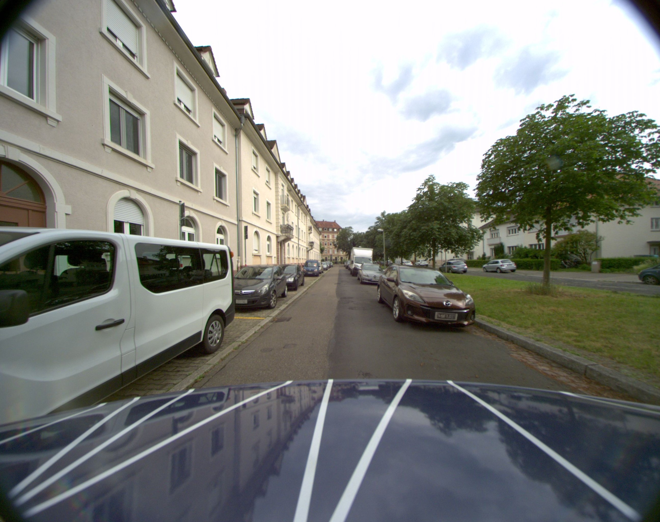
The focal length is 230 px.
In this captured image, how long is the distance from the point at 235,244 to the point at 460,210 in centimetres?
1557

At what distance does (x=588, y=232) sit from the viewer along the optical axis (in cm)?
2274

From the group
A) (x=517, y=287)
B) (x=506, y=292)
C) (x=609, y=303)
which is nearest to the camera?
(x=609, y=303)

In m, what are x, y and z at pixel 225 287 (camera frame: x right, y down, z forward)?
(-2.06, 0.46, 4.50)

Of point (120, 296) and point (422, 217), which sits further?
point (422, 217)

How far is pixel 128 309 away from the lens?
2479 millimetres

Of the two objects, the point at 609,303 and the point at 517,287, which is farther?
the point at 517,287

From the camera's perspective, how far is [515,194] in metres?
8.95

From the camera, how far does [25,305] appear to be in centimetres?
171

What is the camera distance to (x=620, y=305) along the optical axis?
5761 millimetres

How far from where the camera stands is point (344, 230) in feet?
261

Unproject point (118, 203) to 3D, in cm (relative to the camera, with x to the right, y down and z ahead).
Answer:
(-636, -178, 692)

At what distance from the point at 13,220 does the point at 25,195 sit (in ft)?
2.99

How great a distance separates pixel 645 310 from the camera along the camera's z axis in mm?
5249

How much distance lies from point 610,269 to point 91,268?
30.5 metres

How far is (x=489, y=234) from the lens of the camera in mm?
40154

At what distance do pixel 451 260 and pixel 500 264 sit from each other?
533 centimetres

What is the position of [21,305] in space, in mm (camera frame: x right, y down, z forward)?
(-2233, 299, 1667)

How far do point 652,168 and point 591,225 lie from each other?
24174 mm

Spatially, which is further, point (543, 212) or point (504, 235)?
point (504, 235)

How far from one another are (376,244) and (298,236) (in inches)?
466

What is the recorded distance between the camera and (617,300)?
20.5 feet

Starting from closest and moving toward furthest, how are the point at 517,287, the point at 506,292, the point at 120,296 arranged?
the point at 120,296 < the point at 506,292 < the point at 517,287
